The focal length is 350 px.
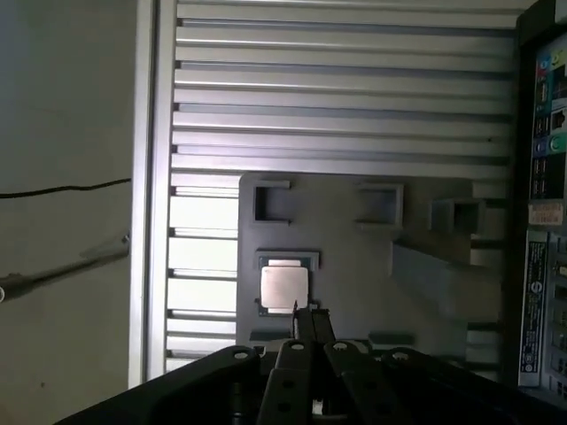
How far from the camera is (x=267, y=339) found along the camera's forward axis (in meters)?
0.33

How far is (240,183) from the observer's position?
0.33 meters

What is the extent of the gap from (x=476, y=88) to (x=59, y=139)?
4.202 feet

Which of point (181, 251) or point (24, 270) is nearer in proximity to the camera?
point (181, 251)

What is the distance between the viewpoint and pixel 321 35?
0.33 m

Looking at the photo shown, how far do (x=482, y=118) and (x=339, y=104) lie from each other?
13.5 centimetres

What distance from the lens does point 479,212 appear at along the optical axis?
0.29 metres

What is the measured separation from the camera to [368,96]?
1.077ft

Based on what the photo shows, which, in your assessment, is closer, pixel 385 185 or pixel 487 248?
pixel 385 185

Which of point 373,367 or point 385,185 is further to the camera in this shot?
point 385,185

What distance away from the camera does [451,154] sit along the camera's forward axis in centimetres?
32.9

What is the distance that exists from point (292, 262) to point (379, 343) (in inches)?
4.50

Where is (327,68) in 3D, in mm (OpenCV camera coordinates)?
(40, -140, 328)

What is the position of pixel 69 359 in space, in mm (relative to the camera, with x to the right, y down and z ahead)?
(-738, 492, 1189)

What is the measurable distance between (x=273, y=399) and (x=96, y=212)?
126.8 cm

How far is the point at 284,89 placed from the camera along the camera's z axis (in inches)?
12.99

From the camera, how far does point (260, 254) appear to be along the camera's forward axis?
31.7 cm

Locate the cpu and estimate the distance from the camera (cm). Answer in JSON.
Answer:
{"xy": [283, 285], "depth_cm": 31.4}
